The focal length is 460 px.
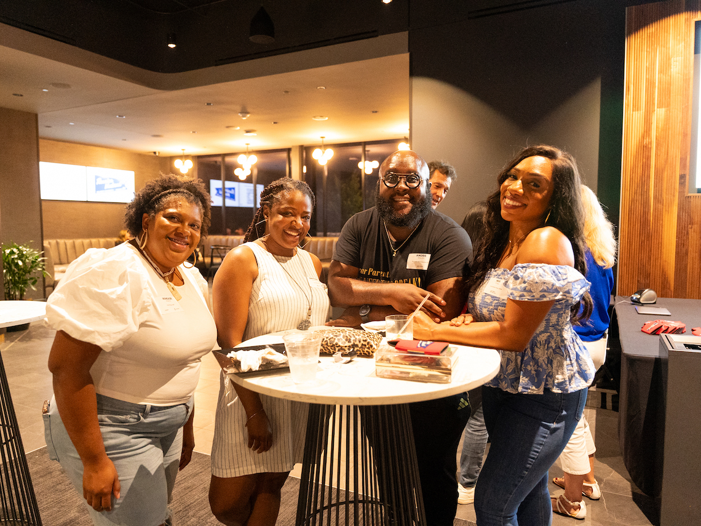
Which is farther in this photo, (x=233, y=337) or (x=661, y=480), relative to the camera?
(x=661, y=480)

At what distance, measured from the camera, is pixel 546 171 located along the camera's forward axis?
1584mm

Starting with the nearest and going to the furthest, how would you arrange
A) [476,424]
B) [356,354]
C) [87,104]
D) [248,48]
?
1. [356,354]
2. [476,424]
3. [248,48]
4. [87,104]

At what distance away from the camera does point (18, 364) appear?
4.88 m

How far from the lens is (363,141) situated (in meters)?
11.8

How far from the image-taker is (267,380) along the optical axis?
1.22 meters

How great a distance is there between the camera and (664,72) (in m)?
3.91

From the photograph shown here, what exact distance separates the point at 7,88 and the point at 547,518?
8.39m

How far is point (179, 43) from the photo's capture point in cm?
664

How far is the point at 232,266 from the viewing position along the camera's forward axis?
5.51 ft

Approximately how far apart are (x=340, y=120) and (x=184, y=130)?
350cm

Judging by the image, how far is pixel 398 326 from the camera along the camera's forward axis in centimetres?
159

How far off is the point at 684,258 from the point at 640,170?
0.83 meters

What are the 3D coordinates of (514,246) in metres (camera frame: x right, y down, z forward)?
(0.59, -0.06, 1.70)

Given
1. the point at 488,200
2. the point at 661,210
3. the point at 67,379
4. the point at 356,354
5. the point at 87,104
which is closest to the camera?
the point at 67,379

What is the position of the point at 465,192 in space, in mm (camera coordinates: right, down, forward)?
(1139, -704, 4672)

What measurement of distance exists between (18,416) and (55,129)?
8.64 meters

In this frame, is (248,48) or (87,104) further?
(87,104)

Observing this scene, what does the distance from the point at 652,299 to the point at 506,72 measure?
7.83ft

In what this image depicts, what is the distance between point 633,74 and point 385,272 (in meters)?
3.40

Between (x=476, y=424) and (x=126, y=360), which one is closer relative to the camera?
(x=126, y=360)

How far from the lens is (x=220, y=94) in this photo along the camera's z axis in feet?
23.5

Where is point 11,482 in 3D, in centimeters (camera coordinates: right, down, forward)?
(-194, 125, 259)
